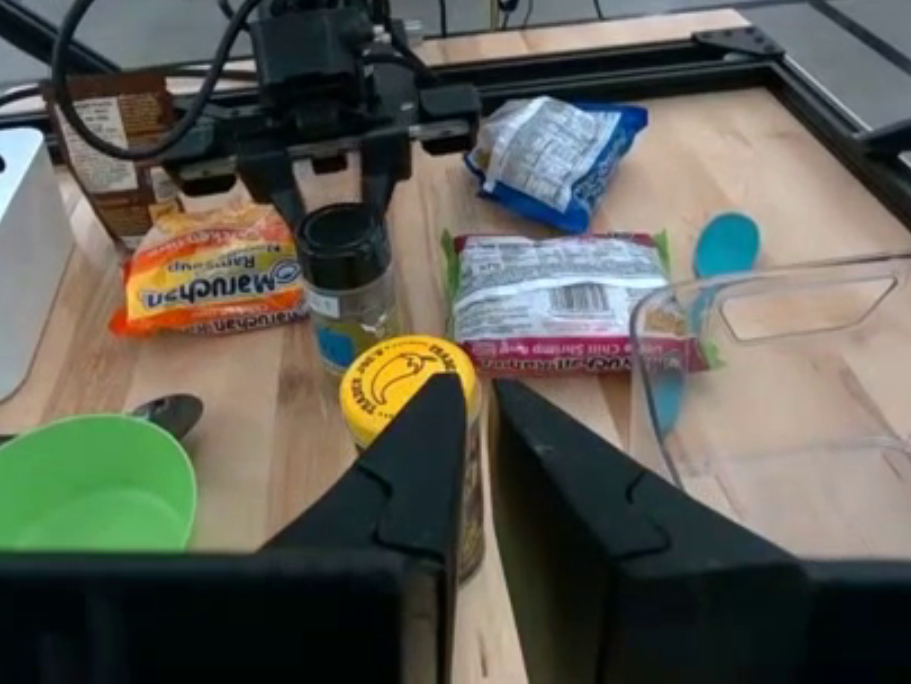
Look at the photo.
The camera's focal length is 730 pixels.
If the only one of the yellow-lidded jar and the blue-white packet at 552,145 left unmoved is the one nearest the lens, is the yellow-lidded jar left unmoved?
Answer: yes
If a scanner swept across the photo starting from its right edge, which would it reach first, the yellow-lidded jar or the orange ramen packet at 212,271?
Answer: the yellow-lidded jar
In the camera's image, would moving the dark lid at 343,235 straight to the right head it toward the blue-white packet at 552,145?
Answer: yes
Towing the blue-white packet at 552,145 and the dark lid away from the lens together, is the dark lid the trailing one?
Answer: yes
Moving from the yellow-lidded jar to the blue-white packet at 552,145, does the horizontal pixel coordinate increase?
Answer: yes
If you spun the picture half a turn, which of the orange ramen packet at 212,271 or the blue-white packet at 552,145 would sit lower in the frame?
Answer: the blue-white packet
